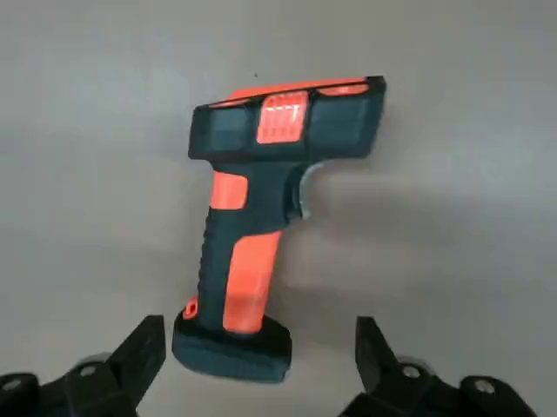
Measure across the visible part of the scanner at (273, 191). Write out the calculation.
Physical size ≈ 16.6 cm
Endpoints: (243, 379), (292, 83)
Size in pixels = √((292 − 243)² + (379 − 83)²) = 300 px
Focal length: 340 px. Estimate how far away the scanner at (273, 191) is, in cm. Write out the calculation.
Depth = focal length × physical size / size in pixels = 340 × 16.6 / 300 = 18.8 cm
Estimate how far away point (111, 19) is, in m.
0.213
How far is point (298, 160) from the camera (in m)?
0.161
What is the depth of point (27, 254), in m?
0.237
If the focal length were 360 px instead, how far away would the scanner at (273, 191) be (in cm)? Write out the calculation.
Depth = focal length × physical size / size in pixels = 360 × 16.6 / 300 = 19.9 cm
